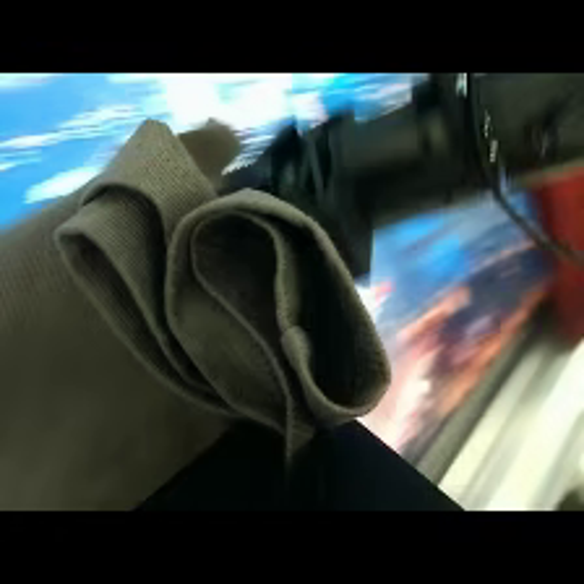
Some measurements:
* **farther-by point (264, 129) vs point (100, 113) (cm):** 8.8
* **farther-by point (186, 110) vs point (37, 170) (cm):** 8.1
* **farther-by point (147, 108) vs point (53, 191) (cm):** 5.9
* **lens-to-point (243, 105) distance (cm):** 50.0
